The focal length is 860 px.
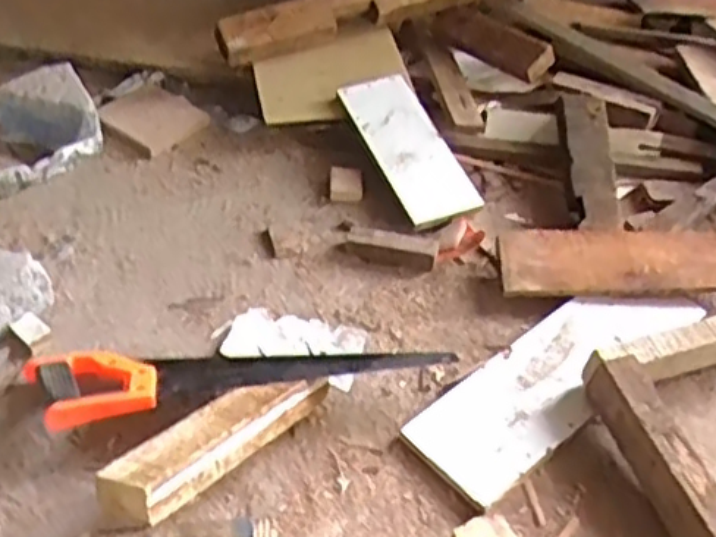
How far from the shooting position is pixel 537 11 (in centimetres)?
135.5

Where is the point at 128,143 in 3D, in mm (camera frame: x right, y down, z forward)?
(-318, -174, 1200)

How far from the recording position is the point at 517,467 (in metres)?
0.856

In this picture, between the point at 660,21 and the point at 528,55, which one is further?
the point at 660,21

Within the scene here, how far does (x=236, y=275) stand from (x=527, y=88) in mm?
506

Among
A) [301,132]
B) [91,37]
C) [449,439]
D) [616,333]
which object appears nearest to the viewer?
[449,439]

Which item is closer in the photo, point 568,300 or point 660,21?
point 568,300

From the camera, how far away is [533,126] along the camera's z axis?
122.1 centimetres

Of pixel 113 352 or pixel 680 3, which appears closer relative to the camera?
pixel 113 352

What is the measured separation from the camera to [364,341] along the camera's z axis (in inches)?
38.32

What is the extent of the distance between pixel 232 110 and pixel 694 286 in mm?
681

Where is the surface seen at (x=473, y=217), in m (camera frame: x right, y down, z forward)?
(0.150, -0.066, 1.114)

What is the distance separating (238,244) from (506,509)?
46.7 centimetres

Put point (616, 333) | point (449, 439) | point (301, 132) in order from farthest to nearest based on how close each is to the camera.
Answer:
point (301, 132) → point (616, 333) → point (449, 439)

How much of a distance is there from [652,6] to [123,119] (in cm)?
91.9

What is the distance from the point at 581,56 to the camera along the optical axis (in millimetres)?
1295

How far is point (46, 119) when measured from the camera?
1.172 meters

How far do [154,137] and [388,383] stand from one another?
1.729 ft

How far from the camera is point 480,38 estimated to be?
129.9 cm

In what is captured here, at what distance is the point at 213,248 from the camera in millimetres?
1072

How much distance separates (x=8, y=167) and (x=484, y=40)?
0.695 meters

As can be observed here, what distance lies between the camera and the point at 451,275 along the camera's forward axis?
105.3cm

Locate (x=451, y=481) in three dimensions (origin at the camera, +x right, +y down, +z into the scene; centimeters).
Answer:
(9.2, 21.0, 84.4)
